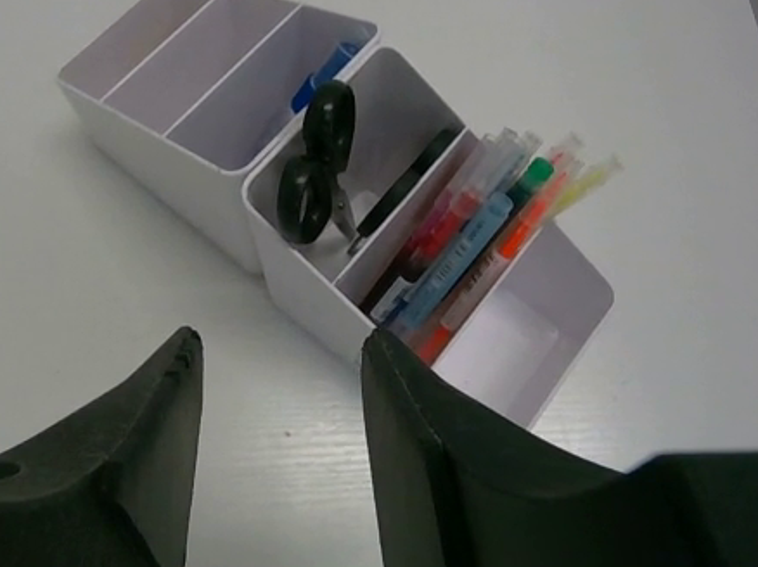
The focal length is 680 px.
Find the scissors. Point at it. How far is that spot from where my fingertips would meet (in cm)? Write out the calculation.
Where the fingertips would meet: pixel (281, 344), depth ≈ 14.9 cm
Scissors: pixel (310, 194), depth ≈ 25.4 cm
Ahead = object depth − fingertip depth = 25.4 − 14.9 = 10.5 cm
Right of the fingertips ≈ 0.9 cm
Down from the fingertips ≈ -3.9 cm
Distance = √(ahead² + right² + down²) = √(10.5² + 0.9² + (-3.9)²) = 11.2 cm
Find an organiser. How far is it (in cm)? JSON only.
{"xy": [184, 87], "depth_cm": 36.5}
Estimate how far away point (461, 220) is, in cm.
29.0
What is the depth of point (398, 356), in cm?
12.2
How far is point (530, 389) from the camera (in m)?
0.34
